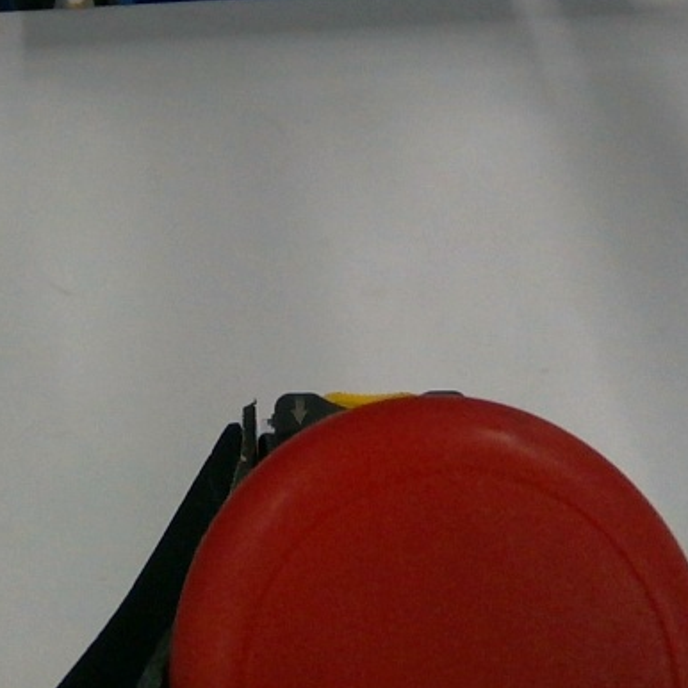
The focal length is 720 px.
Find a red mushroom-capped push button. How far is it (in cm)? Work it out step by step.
Location: (448, 553)
Edge pixels: (198, 549), (681, 549)
Apparent size = 681 - 198 = 483 px
Real size ≈ 4.2 cm
Distance = focal length · real size / apparent size = 720 · 4.2 / 483 = 6.3 cm
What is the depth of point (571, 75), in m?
0.421
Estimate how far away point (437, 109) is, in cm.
40.2
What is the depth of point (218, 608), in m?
0.059
